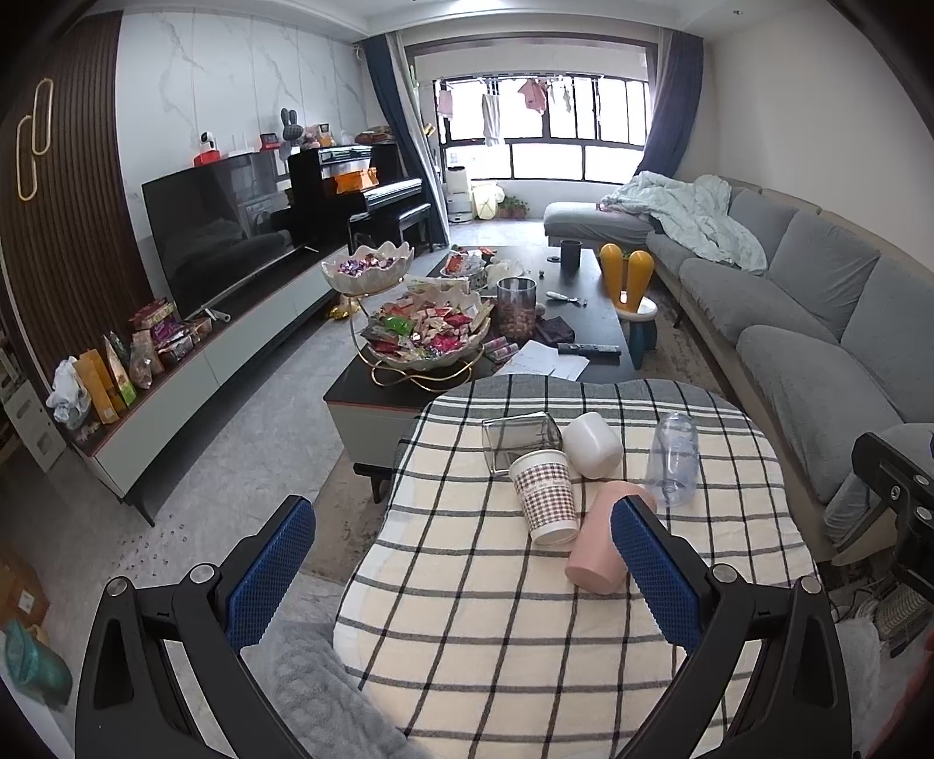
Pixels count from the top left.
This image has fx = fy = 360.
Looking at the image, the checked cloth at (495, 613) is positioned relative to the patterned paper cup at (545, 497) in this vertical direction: down.
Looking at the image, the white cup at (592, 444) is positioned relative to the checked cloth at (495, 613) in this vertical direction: up.
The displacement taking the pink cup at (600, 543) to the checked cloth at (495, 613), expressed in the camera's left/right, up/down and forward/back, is 9.9 centimetres left, 7.8 centimetres down and 0.8 centimetres forward.
